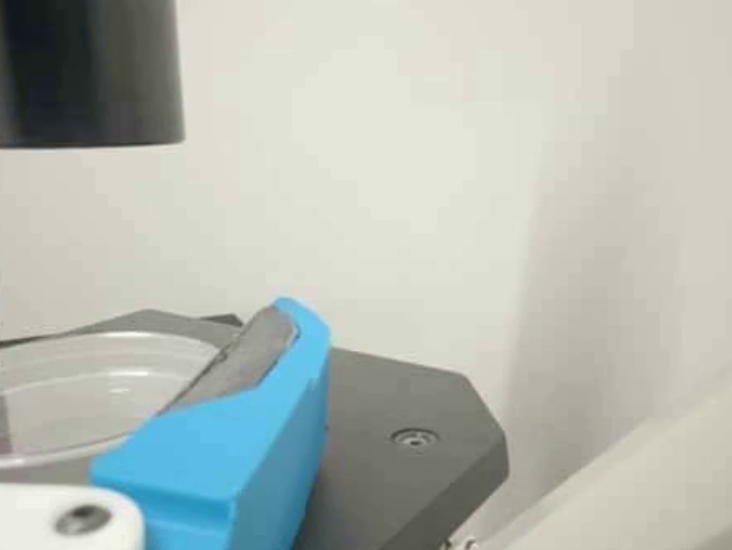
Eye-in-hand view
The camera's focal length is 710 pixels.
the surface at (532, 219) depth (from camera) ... 0.332 m.
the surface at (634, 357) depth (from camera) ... 0.301 m.
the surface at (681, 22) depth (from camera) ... 0.269 m.
